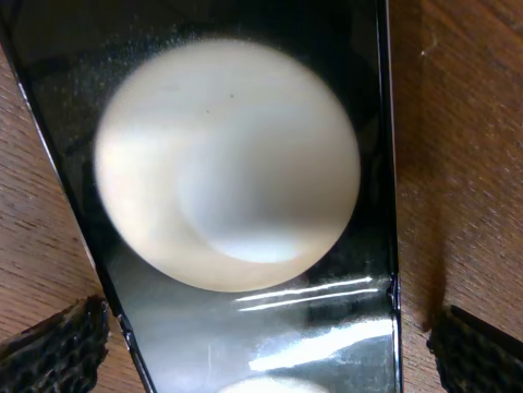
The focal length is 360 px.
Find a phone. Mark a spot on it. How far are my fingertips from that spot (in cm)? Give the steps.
Where the fingertips would meet: at (272, 322), depth ~ 9.5 cm
Phone: at (315, 336), depth ~ 9.2 cm
Forward = object depth - fingertip depth = 9.2 - 9.5 = -0.3 cm
Right of the fingertips ~ 1.1 cm
Down from the fingertips ~ 0.3 cm
Distance = sqrt(forward**2 + right**2 + down**2) = sqrt((-0.3)**2 + 1.1**2 + 0.3**2) = 1.2 cm
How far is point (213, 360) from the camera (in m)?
0.095
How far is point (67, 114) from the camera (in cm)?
7.0
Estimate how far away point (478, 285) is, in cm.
9.5
